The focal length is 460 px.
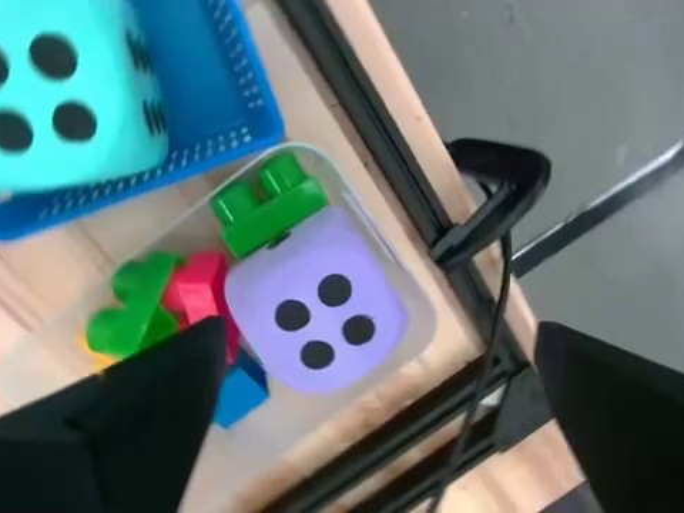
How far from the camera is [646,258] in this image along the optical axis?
1437 mm

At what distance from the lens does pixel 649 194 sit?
1368 mm

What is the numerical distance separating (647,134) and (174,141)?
4.738ft

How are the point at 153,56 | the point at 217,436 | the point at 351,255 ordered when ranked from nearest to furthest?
the point at 351,255 < the point at 153,56 < the point at 217,436

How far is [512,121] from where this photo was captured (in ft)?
3.986

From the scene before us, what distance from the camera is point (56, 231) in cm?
27.8

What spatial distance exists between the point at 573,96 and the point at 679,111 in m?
0.350

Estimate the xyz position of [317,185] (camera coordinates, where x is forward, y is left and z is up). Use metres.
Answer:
(0.264, 0.014, 0.040)

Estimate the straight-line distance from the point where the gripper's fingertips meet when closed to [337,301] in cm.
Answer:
12.5

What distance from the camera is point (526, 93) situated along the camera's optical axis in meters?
1.200

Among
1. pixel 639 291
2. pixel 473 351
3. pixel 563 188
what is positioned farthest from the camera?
pixel 639 291

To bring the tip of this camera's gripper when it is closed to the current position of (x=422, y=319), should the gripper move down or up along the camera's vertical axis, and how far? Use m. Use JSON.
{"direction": "down", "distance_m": 0.029}

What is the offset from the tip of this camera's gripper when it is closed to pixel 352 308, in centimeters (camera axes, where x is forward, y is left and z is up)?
(12.7, 0.5, -0.8)

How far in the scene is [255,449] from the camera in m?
0.353

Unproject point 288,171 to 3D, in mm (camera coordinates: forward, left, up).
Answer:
(265, 31, 48)

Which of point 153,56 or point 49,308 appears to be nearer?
point 153,56

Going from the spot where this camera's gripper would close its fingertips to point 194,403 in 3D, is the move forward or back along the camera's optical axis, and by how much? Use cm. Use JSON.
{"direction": "back", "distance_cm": 2.1}

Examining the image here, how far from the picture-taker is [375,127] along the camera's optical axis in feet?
0.934

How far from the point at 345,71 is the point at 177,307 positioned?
167 millimetres

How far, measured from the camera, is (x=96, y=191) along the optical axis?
23.5cm

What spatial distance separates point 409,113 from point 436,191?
0.055m

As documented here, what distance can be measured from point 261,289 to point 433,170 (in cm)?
15.0

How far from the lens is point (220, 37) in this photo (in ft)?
0.847

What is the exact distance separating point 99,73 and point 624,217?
4.975ft

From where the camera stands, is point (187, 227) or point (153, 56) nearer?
point (153, 56)

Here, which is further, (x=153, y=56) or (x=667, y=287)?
(x=667, y=287)

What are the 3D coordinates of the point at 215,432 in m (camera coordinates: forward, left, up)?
(0.342, 0.094, -0.131)
